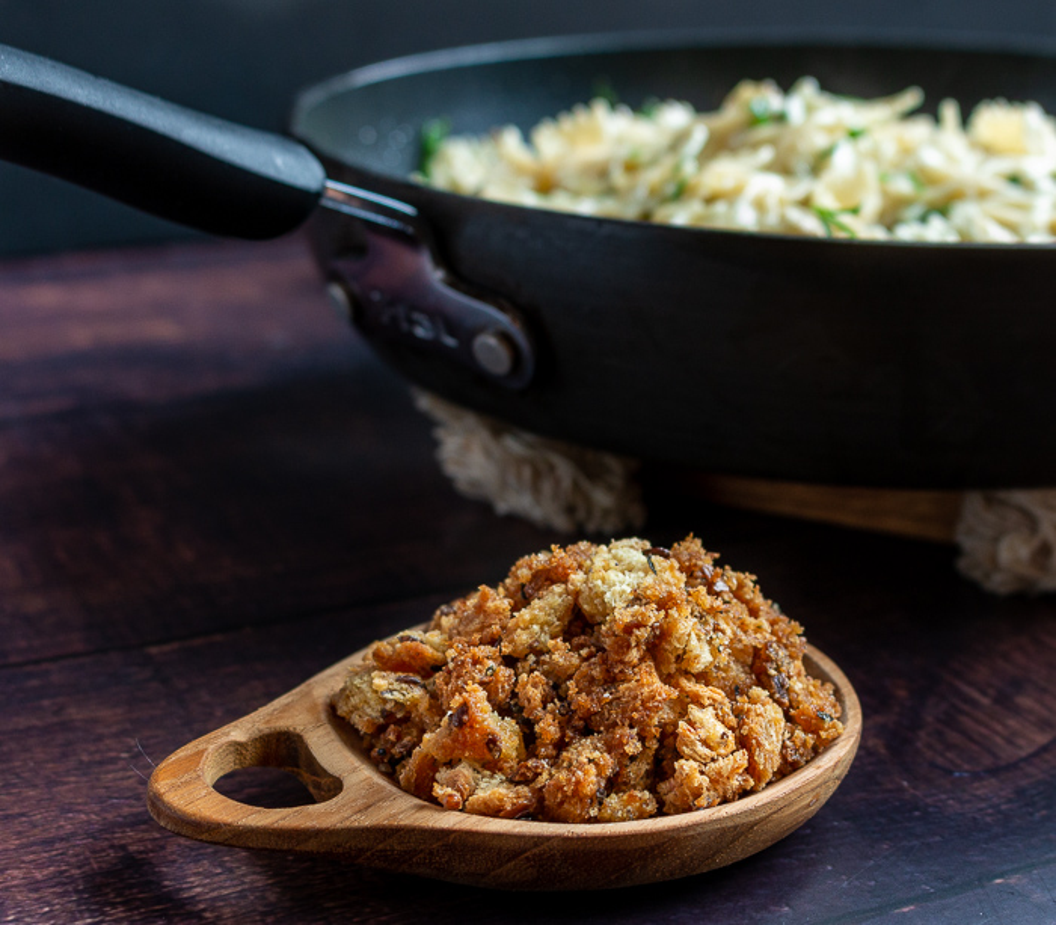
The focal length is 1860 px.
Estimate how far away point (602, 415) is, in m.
0.54
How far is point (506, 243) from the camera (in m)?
0.53
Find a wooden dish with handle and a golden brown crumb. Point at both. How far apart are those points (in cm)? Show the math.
Wooden dish with handle: at (462, 835), depth ~ 40.0 cm
Golden brown crumb: at (596, 691), depth ~ 42.2 cm
Gap across the image ~ 4.1 cm
Depth gap = 42.2 - 40.0 = 2.2 cm
Straight-line distance = sqrt(gap across the image**2 + depth gap**2) = sqrt(4.1**2 + 2.2**2) = 4.7 cm
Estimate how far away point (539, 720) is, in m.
0.42
